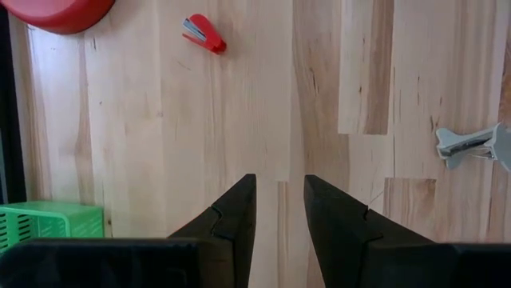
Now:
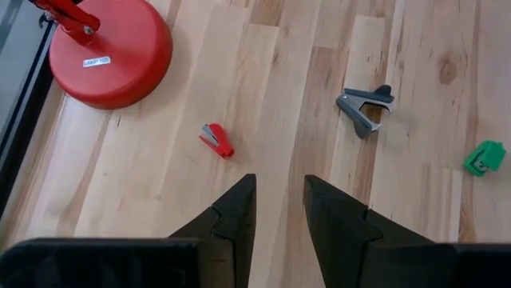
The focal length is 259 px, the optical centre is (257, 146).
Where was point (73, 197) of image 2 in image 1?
[79, 133]
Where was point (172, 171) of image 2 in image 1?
[166, 83]
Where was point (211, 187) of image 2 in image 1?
[211, 90]
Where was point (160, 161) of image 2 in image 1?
[151, 75]
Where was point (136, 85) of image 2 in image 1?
out of view
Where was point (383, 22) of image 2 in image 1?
out of view
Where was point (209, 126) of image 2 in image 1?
[191, 20]
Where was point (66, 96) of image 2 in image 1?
[29, 28]
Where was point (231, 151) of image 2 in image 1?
[223, 44]
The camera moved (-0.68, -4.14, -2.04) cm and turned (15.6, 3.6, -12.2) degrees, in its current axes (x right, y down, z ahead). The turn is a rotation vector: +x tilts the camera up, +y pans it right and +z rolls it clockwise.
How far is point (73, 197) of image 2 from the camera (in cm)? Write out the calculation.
Same point in image 1: (79, 133)
Lens distortion: small
Without the rotation = (79, 133) rotated by (-15.6, -3.6, 12.2) degrees = (53, 163)
Shift in y = 163 − 197 = -34 px
Pixels from centre = 163 − 146 = 17 px
Depth = (focal length × move down − pixels from centre × move ahead) / shift = (259 × (-4.14) − 17 × (-2.04)) / (-34) = (-1072.26 − (-34.68)) / (-34) = -1037.58 / (-34) = 30.5 cm
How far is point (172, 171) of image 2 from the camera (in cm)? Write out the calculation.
Same point in image 1: (166, 83)
Lens distortion: small
Without the rotation = (166, 83) rotated by (-15.6, -3.6, 12.2) degrees = (159, 135)
Shift in y = 135 − 171 = -36 px
Pixels from centre = 135 − 146 = -11 px
Depth = (focal length × move down − pixels from centre × move ahead) / shift = (259 × (-4.14) − (-11) × (-2.04)) / (-36) = (-1072.26 − 22.44) / (-36) = -1094.7 / (-36) = 30.4 cm
